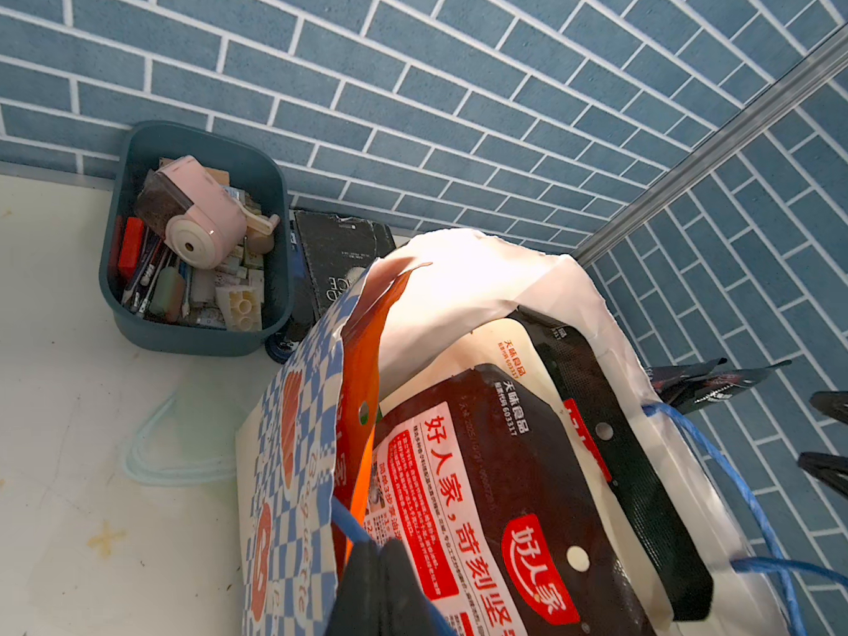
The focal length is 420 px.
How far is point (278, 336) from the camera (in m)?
0.45
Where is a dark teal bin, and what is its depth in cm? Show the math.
Pixel: (157, 141)
Edge pixels: (187, 353), (214, 134)
Span in pixels = √((214 - 187)² + (353 - 134)²) = 221 px
Real span ≈ 24.0 cm
Depth = focal length × real span / span in pixels = 420 × 24.0 / 221 = 45.6 cm
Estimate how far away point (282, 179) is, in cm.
48.6
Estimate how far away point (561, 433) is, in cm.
23.1
